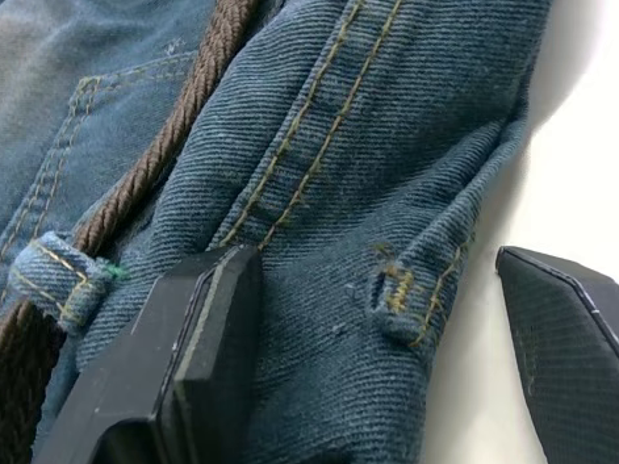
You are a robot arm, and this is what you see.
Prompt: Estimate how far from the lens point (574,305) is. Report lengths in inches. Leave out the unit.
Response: 2.7

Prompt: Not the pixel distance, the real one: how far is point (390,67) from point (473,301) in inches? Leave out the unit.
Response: 1.9

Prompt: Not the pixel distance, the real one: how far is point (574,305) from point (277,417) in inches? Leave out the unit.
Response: 1.9

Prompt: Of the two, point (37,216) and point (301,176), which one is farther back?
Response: point (37,216)

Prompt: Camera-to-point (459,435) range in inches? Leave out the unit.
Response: 3.5

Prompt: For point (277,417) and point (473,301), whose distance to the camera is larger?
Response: point (473,301)

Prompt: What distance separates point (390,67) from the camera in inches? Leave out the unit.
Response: 3.8

